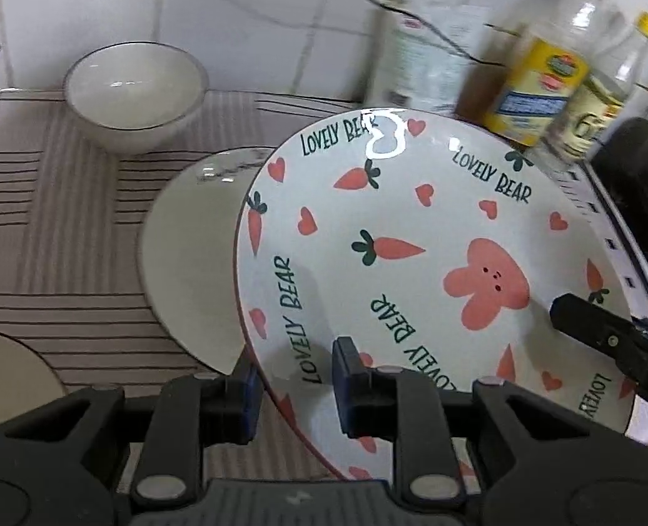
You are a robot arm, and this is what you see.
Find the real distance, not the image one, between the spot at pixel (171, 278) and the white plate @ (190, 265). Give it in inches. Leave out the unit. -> 0.7
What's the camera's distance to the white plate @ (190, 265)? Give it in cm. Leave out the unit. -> 30.5
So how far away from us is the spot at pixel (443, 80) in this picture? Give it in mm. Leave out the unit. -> 434
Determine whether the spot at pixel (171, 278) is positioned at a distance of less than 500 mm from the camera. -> Yes
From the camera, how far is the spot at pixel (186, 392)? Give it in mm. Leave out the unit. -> 89
